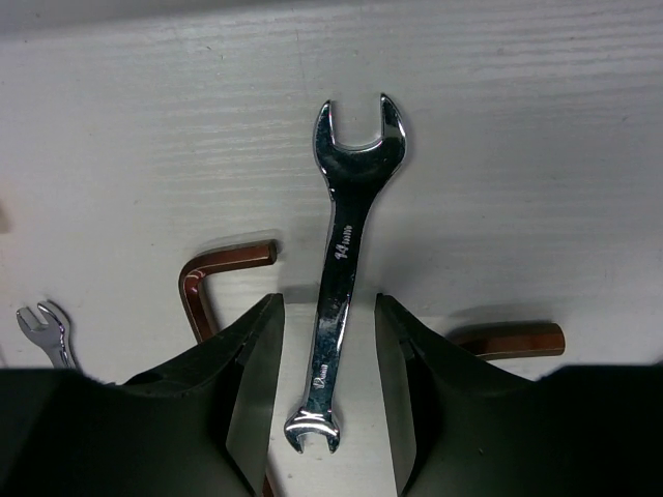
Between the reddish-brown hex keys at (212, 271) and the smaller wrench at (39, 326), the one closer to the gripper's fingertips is the reddish-brown hex keys.
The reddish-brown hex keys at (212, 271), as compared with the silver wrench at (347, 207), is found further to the left in the image.
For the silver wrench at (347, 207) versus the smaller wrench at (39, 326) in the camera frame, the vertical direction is up.
